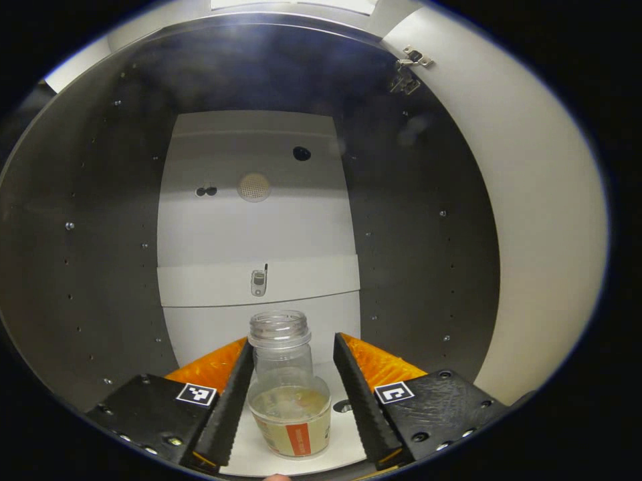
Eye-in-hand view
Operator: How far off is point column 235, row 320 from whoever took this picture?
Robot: Approx. 11.9 in
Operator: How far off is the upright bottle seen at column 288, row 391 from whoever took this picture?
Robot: Approx. 4.0 in
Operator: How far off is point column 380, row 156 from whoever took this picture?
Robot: Approx. 11.2 in
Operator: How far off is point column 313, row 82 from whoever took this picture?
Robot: Approx. 11.4 in
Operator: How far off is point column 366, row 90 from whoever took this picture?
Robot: Approx. 10.6 in
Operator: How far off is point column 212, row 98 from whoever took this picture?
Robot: Approx. 11.6 in
